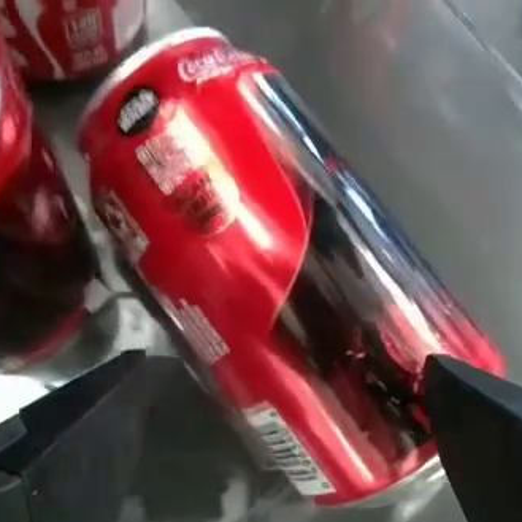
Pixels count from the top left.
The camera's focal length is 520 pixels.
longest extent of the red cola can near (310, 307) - 4.5 in
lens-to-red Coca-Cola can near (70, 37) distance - 6.0 in
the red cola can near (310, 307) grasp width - 2.2 in
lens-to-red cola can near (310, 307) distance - 4.4 in
